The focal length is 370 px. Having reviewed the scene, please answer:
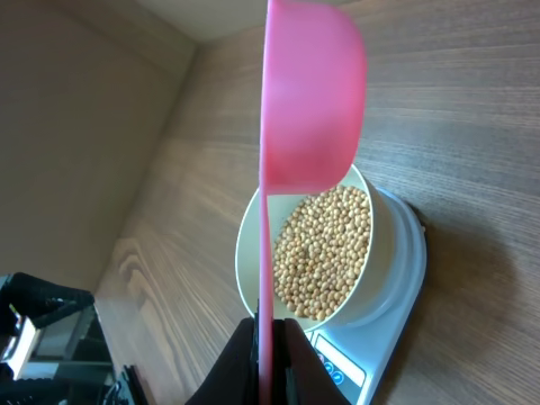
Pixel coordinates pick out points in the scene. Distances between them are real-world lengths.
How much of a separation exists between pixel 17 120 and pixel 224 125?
0.507 m

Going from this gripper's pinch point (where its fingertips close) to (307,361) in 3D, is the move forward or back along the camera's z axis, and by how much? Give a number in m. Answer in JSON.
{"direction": "back", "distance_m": 0.026}

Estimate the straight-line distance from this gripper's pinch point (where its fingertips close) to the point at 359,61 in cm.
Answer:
9.9

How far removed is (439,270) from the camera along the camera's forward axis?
1.055ft

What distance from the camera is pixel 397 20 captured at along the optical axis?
0.453 m

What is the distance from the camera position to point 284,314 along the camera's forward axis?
34.8 cm

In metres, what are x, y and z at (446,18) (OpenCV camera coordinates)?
(0.194, -0.202, 0.397)

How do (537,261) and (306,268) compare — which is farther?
(306,268)

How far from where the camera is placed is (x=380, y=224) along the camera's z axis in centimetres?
27.9

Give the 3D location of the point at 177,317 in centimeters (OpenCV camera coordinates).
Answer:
(-16.3, 20.3, 64.2)

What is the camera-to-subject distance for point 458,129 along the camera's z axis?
0.348m

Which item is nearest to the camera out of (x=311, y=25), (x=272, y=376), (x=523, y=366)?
(x=272, y=376)

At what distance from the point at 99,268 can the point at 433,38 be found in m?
0.985

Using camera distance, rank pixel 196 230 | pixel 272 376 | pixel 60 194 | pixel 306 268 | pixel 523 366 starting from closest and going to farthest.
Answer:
1. pixel 272 376
2. pixel 523 366
3. pixel 306 268
4. pixel 196 230
5. pixel 60 194

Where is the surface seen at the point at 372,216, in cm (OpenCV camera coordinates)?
(7.5, 1.0, 26.7)

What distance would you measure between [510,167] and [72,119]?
921 millimetres

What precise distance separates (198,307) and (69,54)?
0.681 m

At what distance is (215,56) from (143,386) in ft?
2.389

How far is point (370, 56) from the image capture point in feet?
1.543

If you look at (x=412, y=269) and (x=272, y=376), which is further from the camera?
(x=412, y=269)

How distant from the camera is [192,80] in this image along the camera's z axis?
0.947 metres

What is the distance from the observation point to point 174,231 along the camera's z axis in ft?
2.481

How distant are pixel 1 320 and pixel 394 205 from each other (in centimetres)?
38.1

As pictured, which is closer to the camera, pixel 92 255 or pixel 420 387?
pixel 420 387

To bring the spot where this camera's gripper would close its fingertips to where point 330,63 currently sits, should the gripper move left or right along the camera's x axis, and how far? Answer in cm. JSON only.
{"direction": "right", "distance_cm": 2.1}

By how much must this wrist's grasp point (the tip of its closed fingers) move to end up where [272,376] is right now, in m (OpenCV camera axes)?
(0.001, 0.000, -0.022)

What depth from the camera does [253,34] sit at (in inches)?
29.80
